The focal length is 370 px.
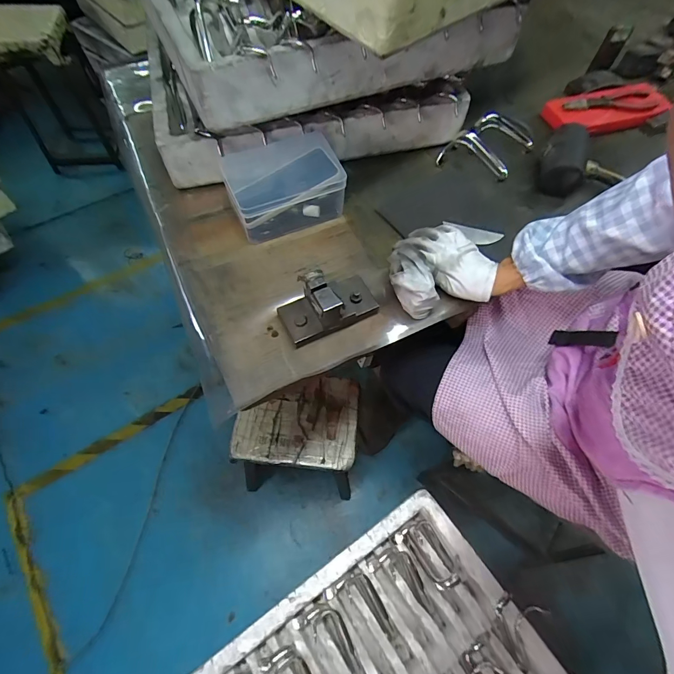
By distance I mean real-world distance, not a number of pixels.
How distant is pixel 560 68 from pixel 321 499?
161.6 centimetres

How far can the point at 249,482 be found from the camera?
1194 mm

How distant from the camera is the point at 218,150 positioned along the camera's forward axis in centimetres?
61.1

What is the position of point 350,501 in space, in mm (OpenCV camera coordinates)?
(41, 512, 1164)

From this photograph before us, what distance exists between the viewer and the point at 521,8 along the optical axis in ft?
1.96

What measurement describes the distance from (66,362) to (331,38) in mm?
1391

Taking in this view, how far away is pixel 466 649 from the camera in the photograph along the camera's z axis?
0.55 meters

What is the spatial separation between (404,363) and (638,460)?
16.72 inches

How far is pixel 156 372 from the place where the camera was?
4.476ft

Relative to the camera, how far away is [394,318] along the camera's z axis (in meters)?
0.54

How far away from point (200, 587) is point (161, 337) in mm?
851

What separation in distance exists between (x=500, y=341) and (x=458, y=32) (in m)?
0.48

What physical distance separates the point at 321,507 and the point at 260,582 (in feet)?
0.83

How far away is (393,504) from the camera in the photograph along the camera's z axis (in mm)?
1136

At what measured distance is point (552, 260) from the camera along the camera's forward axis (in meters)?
0.48

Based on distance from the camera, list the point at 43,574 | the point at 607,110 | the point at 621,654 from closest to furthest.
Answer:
1. the point at 607,110
2. the point at 621,654
3. the point at 43,574

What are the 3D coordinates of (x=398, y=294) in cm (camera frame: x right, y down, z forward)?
(8.8, -6.1, 53.5)

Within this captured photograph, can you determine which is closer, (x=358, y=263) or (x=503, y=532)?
(x=358, y=263)

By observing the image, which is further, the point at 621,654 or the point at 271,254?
the point at 621,654

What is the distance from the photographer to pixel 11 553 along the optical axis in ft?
3.53

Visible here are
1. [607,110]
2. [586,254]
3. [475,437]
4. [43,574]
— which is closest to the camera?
[586,254]

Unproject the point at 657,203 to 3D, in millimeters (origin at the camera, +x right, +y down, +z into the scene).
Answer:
(332, -138, 387)
